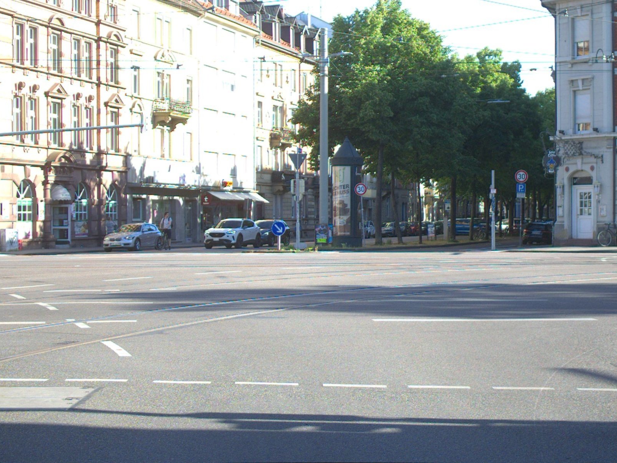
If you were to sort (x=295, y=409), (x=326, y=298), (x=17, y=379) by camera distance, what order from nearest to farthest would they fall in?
(x=295, y=409)
(x=17, y=379)
(x=326, y=298)

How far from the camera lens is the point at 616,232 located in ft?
188

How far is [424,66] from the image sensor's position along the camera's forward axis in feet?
225

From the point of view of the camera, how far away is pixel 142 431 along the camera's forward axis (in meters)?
8.67

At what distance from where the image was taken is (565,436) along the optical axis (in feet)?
28.7

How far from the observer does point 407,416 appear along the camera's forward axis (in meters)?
9.40

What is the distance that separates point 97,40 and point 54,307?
55.3 metres

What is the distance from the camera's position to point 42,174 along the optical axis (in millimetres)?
66130

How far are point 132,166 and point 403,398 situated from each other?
2603 inches

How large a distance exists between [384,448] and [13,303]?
12.2 metres

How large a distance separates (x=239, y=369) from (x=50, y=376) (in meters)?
1.72

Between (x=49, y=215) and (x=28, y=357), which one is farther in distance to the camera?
(x=49, y=215)

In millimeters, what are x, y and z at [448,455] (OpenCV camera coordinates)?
(854, 1351, 8042)

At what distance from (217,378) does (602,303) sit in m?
10.0

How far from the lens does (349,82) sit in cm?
6859

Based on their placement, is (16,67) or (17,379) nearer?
(17,379)

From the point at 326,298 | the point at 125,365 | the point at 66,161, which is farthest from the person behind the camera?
the point at 66,161

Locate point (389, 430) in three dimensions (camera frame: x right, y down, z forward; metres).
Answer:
(0.55, 1.33, 8.92)

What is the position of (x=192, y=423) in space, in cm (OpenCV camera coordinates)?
(-79, 129, 899)

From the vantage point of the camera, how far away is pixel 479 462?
25.7ft

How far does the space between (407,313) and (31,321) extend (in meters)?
5.03

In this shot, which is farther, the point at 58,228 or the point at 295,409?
the point at 58,228

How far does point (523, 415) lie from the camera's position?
9.52 m
